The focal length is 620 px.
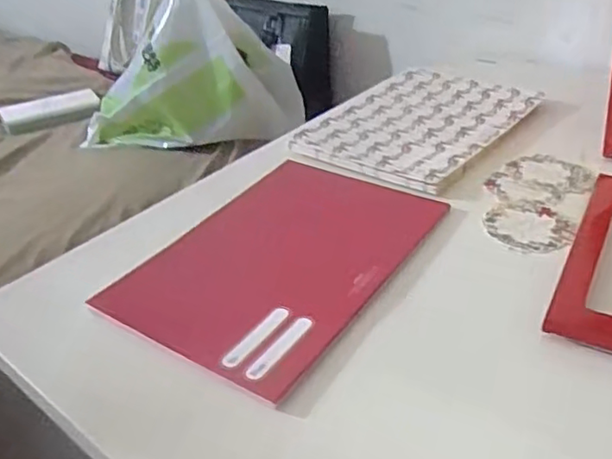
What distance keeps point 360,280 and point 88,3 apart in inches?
51.65

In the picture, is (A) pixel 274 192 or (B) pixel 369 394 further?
(A) pixel 274 192

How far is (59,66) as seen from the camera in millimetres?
1323

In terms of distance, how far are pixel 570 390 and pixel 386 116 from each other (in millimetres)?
401

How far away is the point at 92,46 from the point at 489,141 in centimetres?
121.7

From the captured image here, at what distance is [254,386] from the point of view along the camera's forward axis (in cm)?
38.4

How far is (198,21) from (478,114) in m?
0.398

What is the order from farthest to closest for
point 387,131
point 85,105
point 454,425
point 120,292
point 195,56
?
point 85,105, point 195,56, point 387,131, point 120,292, point 454,425

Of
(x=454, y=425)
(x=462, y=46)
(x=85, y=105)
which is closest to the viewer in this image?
(x=454, y=425)

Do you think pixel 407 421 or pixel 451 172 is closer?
pixel 407 421

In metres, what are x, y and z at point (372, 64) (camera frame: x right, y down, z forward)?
(0.108, -0.269, 1.006)

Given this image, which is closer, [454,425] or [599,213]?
[454,425]

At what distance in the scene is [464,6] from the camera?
0.918m

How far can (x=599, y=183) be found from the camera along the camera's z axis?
1.846ft

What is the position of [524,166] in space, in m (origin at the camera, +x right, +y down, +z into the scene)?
(0.211, -0.061, 0.604)

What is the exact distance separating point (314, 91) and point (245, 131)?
0.179 m

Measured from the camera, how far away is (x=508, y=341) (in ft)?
1.343

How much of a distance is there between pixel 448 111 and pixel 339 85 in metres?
0.374

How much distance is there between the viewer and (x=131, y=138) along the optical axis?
3.106 feet

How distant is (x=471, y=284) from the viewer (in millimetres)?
455

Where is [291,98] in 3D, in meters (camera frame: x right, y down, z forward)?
(-0.022, -0.198, 0.931)

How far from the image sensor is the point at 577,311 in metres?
0.411

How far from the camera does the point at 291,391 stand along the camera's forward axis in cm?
38.3
